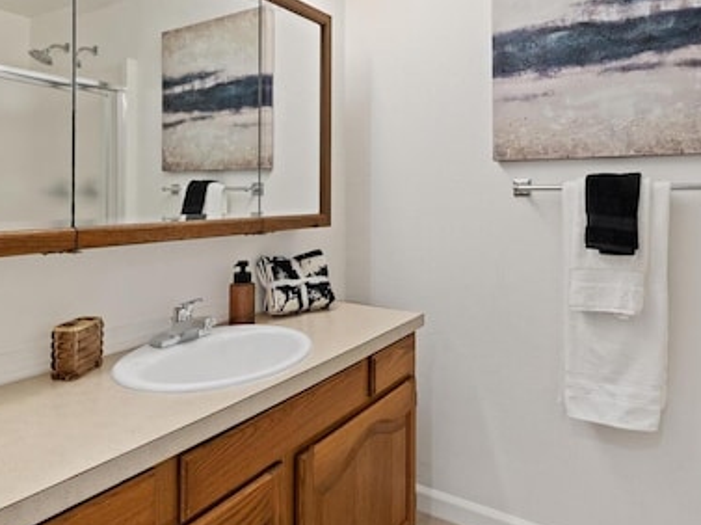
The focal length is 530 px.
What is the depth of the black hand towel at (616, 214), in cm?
154.0
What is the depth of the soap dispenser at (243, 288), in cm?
159.6
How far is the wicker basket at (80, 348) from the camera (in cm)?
113.7
